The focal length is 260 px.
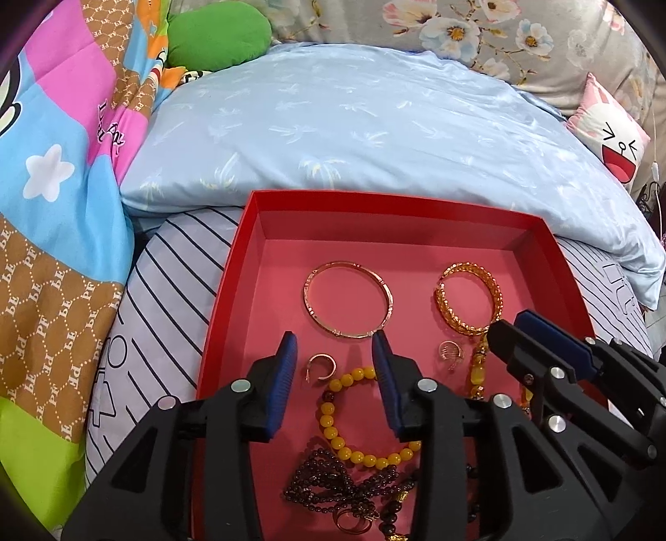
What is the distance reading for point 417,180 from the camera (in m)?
0.20

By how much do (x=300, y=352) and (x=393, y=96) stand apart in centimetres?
38.6

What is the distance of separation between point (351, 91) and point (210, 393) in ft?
1.35

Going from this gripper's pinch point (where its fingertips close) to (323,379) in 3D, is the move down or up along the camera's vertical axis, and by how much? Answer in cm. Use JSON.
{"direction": "down", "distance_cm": 2.8}

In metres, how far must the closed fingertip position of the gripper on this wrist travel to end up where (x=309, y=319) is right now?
0.04

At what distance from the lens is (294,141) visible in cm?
21.8

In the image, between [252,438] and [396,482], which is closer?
[252,438]

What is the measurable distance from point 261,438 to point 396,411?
0.04 meters

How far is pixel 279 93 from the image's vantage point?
31.3 centimetres

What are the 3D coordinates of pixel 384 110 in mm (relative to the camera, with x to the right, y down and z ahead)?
(67, -208, 282)

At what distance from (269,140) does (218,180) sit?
65 mm

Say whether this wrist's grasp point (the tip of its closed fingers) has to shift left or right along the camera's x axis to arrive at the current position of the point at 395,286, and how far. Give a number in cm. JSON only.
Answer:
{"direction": "right", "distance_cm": 4.5}

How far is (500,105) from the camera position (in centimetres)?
43.6

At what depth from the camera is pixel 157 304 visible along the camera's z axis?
0.534 feet

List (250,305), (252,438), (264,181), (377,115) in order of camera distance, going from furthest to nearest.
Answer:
(377,115) > (264,181) > (250,305) > (252,438)

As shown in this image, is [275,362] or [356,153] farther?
[356,153]

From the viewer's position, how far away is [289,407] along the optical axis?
13.0 cm

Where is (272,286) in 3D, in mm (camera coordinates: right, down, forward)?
(-42, 11, 175)

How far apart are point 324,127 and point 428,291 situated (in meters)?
0.19

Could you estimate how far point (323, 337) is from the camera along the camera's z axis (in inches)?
6.16

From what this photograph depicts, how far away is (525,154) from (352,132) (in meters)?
0.27

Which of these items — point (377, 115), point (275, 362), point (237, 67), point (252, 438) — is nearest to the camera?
point (252, 438)

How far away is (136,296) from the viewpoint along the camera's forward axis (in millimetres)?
164

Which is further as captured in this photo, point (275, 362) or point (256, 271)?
point (256, 271)

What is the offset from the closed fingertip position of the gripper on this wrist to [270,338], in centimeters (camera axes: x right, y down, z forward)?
(-3.9, 0.8, 2.3)

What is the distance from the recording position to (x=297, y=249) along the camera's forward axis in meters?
0.19

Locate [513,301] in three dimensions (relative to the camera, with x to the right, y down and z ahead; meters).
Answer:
(0.149, 0.026, 0.172)
